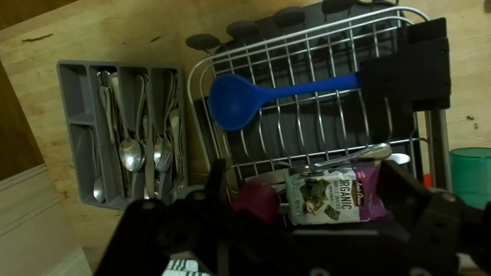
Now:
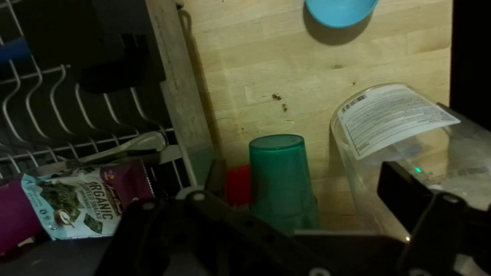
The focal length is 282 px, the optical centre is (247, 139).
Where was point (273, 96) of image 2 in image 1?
[467, 117]
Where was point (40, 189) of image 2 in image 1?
[303, 184]
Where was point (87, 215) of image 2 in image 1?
[328, 206]
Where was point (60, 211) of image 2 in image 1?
[307, 202]
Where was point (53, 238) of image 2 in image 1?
[295, 223]
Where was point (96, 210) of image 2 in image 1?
[337, 202]
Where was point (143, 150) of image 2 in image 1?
[369, 157]
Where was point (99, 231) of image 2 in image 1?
[336, 219]
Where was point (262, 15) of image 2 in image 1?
[468, 57]
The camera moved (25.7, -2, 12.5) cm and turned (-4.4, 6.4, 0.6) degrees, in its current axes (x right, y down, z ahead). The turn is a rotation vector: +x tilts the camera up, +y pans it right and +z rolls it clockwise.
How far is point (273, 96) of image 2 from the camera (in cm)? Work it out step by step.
Same point in image 1: (467, 117)
Lens distortion: small
With the camera's turn undone = (467, 117) rotated by (4.4, -6.4, -0.6) degrees = (422, 96)
Shift in x = 422 - 273 = 149 px
Pixels from centre = 422 - 247 = 175 px
Depth = (focal length * move right - pixels from centre * move ahead) / shift = (282 * 25.7 - 175 * 12.5) / 149 = (7247.4 - 2187.5) / 149 = 5059.9 / 149 = 34.0 cm
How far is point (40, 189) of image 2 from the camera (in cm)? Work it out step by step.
Same point in image 1: (303, 184)
Lens distortion: small
With the camera's turn undone = (303, 184) rotated by (4.4, -6.4, -0.6) degrees = (271, 161)
Shift in x = 271 - 40 = 231 px
Pixels from centre = 271 - 247 = 24 px
Depth = (focal length * move right - pixels from centre * move ahead) / shift = (282 * 25.7 - 24 * 12.5) / 231 = (7247.4 - 300) / 231 = 6947.4 / 231 = 30.1 cm
